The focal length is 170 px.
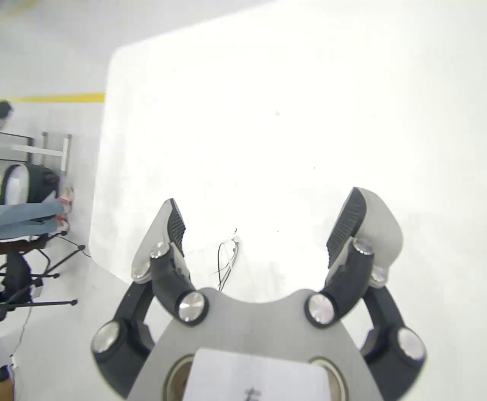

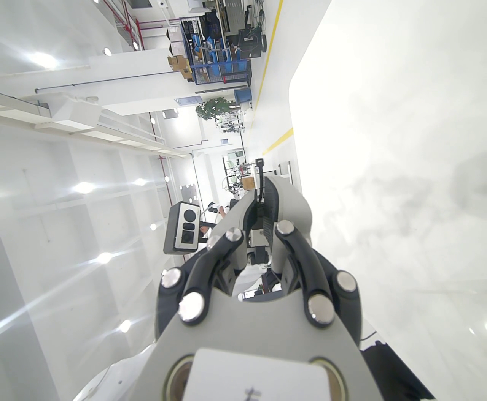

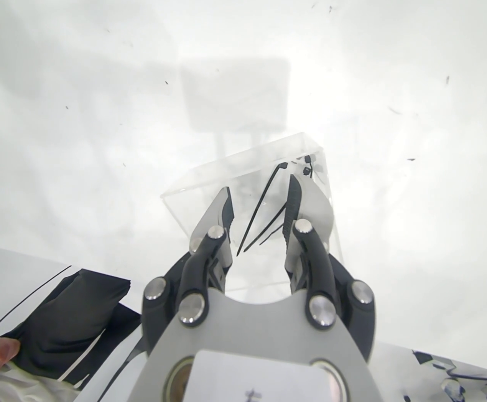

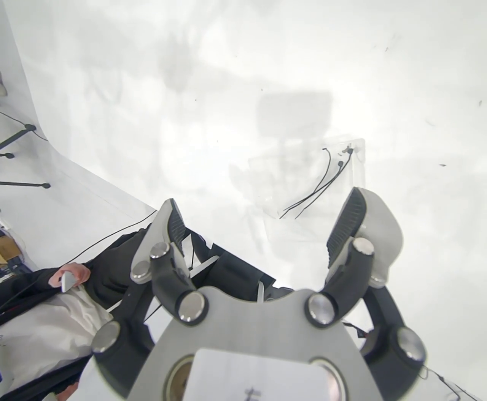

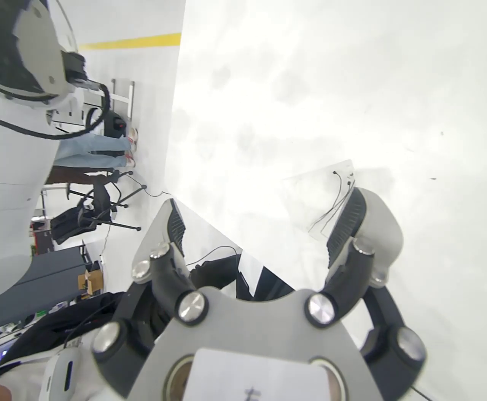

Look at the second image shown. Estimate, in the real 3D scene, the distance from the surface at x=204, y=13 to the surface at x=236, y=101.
Roughly 1.90 m.
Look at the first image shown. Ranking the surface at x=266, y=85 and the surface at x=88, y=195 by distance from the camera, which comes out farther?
The surface at x=88, y=195.
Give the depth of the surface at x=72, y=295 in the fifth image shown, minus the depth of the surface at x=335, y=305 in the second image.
2.79 m.
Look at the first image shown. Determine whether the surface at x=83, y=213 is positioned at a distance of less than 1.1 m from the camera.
Nope.
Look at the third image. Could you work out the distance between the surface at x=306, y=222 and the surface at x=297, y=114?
Roughly 0.07 m.
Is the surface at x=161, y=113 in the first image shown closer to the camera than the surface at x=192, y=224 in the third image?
Nope.
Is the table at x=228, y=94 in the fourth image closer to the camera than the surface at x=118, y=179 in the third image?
Nope.
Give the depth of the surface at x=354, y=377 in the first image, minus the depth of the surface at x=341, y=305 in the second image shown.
-0.02 m.
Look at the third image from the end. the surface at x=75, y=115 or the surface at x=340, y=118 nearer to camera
The surface at x=340, y=118.
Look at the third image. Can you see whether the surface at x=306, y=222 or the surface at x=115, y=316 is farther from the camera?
The surface at x=115, y=316.
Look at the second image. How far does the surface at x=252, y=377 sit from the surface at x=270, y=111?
Roughly 3.74 m.
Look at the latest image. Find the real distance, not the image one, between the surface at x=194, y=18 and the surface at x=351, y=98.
Roughly 0.43 m.
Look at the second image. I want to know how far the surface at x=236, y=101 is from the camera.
Roughly 4.87 m.
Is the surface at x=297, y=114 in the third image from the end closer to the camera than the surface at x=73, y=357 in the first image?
Yep.
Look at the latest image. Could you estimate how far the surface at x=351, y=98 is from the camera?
Roughly 0.22 m.
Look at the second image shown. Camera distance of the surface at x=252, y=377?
Roughly 0.04 m.
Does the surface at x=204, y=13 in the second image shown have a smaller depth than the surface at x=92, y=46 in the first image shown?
Nope.
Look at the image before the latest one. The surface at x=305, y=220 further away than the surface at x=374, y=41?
Yep.
